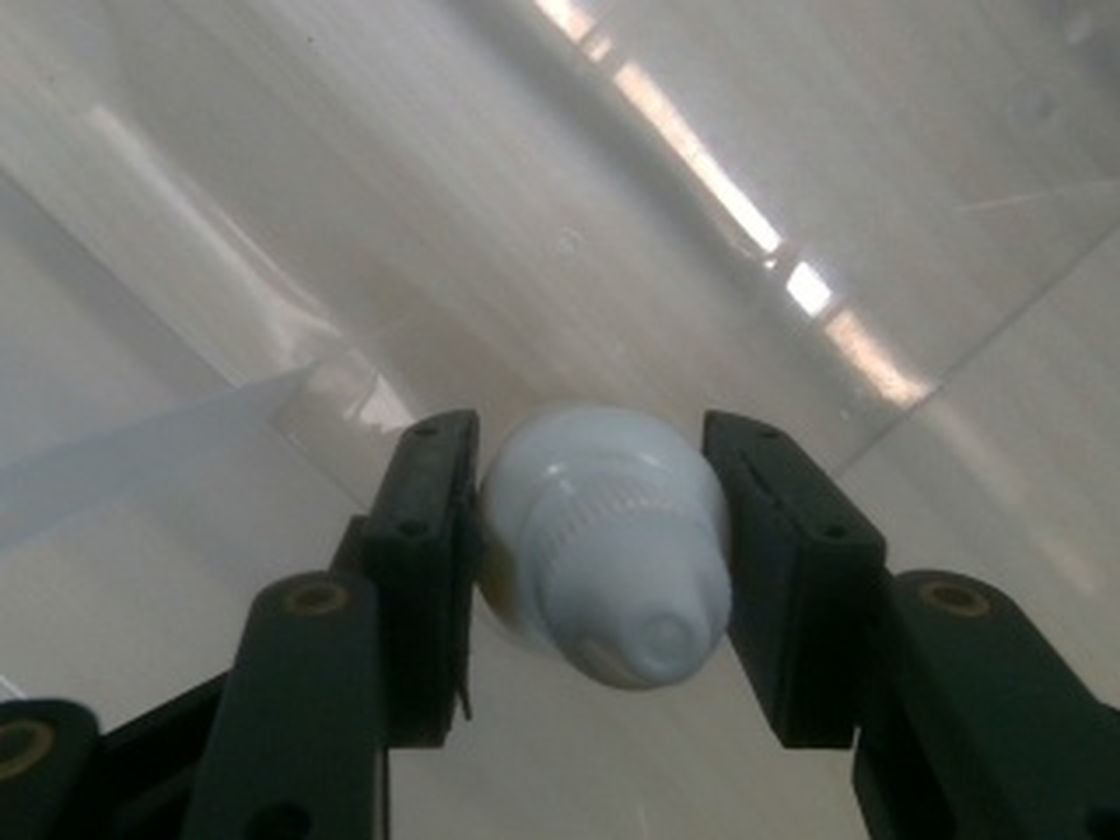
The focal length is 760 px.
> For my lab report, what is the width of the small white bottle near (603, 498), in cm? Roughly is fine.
3
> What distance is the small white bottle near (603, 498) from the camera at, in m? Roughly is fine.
0.08
